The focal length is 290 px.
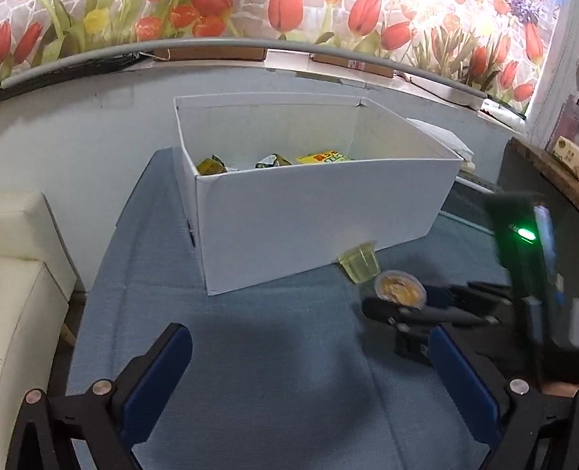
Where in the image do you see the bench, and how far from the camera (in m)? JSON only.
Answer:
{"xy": [271, 386], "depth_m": 0.191}

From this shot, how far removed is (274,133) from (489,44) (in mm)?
582

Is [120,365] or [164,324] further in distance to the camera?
[164,324]

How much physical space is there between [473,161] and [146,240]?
760 millimetres

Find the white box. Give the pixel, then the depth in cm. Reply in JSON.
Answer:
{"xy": [318, 218], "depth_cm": 23.5}

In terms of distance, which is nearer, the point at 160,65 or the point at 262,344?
the point at 262,344

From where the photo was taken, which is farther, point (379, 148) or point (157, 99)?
point (157, 99)

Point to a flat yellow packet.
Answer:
(323, 158)

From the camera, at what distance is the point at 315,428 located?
169 mm

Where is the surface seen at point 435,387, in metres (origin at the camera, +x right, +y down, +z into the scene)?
(0.122, 0.130, 0.197)

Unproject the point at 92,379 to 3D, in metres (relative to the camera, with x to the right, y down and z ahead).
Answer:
(-0.156, 0.109, 0.164)

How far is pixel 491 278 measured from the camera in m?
0.308

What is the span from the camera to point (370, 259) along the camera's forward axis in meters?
0.273

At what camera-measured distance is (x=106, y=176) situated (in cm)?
54.2

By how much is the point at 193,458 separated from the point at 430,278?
29.3 cm

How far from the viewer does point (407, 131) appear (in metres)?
0.346

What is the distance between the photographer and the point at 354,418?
0.176 metres

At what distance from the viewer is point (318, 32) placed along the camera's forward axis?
16.39 inches

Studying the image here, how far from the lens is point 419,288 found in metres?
0.235

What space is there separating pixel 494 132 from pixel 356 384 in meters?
0.733
